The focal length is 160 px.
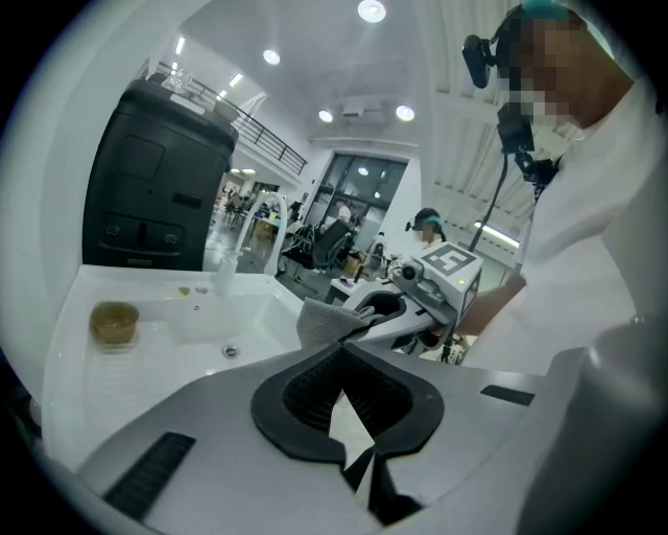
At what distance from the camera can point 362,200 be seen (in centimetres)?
538.2

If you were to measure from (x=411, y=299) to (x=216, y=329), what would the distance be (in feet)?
1.916

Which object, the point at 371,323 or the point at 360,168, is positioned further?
the point at 360,168

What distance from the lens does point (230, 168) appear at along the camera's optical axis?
60.9 centimetres

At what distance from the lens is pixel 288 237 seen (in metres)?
1.779

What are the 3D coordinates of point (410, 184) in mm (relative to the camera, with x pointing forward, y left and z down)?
(4315, -2214, -2492)

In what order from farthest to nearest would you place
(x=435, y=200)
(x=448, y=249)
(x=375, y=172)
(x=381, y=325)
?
(x=375, y=172) → (x=435, y=200) → (x=448, y=249) → (x=381, y=325)

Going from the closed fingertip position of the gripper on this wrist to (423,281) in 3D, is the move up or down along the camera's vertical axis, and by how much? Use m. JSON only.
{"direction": "up", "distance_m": 0.033}

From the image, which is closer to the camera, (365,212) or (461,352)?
(461,352)

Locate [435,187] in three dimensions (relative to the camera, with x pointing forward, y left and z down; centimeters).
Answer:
(263.9, -190.4, -152.8)

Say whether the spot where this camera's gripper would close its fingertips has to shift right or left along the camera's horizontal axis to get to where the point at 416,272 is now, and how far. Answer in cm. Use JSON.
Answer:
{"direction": "right", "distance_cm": 8.8}

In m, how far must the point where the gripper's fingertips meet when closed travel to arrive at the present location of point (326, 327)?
0.032

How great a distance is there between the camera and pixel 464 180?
2001 millimetres

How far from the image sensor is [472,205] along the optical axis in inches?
96.43

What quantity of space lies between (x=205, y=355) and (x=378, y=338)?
536 millimetres

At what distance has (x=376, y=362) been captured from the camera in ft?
0.259

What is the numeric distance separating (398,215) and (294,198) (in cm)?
447.7

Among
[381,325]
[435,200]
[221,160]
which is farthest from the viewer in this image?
[435,200]

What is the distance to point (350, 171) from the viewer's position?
5.690m

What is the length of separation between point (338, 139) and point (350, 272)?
4.947 meters

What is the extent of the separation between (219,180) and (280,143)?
6.381 meters

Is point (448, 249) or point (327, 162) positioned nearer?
point (448, 249)

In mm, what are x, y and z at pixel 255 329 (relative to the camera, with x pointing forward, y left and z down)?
(563, 333, 257)

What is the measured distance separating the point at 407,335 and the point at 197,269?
0.857m

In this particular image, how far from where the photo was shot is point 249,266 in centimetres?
201.5

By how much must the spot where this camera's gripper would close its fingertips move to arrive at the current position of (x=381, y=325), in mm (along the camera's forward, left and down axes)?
(40, -35, 7)

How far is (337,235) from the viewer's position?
182.7 cm
